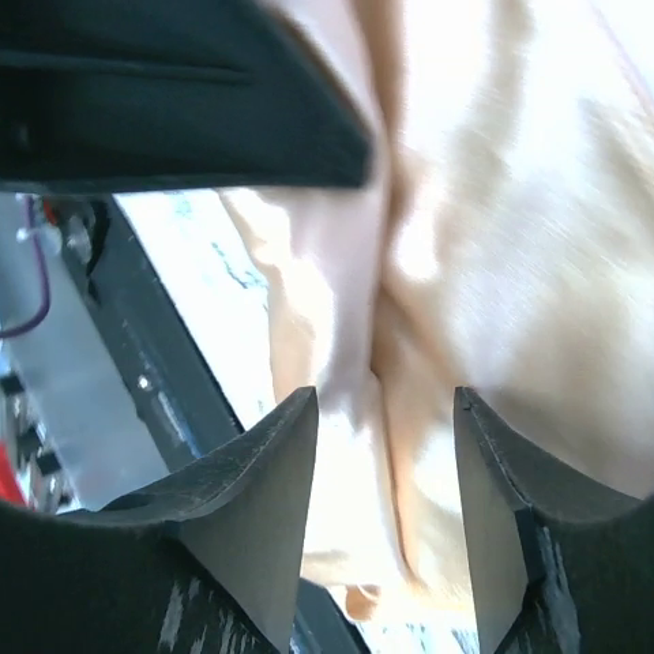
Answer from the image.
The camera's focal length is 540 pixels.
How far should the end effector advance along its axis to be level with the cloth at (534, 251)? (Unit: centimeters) 1.7 cm from the fingertips.
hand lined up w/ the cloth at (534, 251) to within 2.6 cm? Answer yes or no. no
